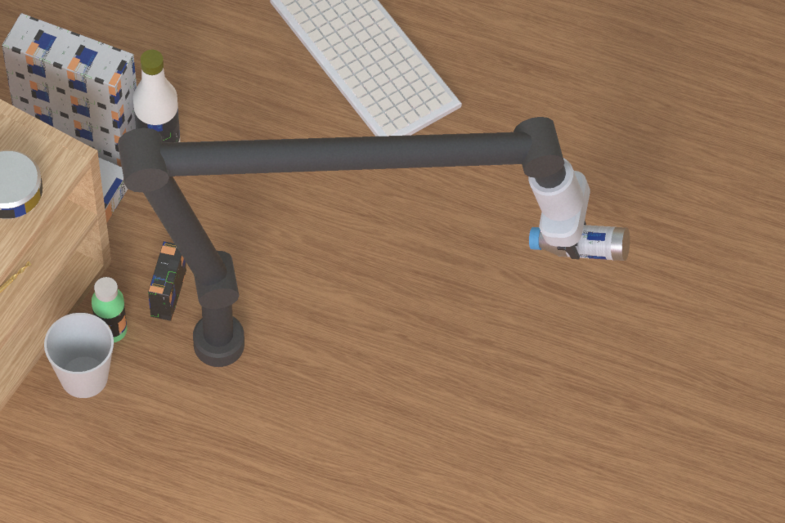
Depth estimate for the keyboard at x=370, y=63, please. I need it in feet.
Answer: 12
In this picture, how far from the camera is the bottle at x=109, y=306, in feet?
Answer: 11
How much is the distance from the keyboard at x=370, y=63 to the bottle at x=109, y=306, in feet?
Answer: 2
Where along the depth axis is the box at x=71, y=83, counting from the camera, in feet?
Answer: 11
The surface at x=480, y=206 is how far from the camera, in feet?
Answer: 12
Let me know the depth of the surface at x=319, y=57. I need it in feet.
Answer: 12
